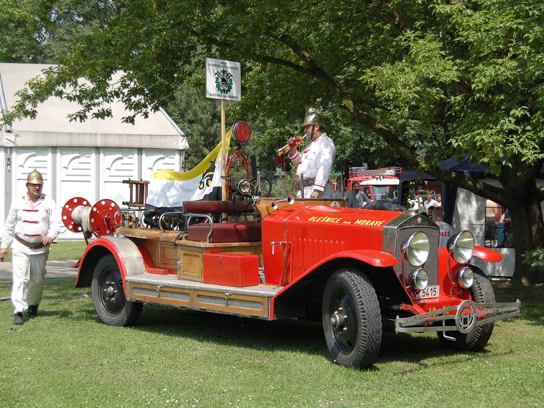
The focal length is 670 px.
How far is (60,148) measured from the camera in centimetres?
2201

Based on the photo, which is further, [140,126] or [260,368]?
[140,126]

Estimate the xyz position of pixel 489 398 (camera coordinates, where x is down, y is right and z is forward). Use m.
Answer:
(1.44, 1.61, 4.99)

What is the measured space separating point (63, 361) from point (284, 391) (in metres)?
2.26

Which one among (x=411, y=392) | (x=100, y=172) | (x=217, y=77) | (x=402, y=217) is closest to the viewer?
(x=411, y=392)

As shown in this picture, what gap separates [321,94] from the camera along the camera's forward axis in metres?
12.2

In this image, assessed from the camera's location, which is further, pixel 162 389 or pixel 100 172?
pixel 100 172

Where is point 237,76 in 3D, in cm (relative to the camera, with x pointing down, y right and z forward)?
(-168, -46, 893)

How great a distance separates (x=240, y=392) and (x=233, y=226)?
253cm

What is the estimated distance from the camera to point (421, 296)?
20.2ft

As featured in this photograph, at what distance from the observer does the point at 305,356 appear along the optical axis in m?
6.38

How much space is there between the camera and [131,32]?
34.7 ft

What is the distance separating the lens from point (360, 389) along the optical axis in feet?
17.1

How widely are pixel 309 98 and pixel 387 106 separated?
4.70ft

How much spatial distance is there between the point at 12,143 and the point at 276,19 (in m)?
13.3

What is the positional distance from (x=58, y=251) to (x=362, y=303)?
48.0 feet

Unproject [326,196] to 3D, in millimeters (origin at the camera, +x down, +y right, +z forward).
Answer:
(-80, 595, 7324)

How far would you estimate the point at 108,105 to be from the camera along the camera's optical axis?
22.4 meters

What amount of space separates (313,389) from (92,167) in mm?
18391

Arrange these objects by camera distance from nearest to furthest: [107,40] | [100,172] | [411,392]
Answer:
[411,392] < [107,40] < [100,172]

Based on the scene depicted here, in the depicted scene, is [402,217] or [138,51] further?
[138,51]

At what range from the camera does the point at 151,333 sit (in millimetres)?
7726

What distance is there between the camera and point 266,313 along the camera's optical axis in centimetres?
644
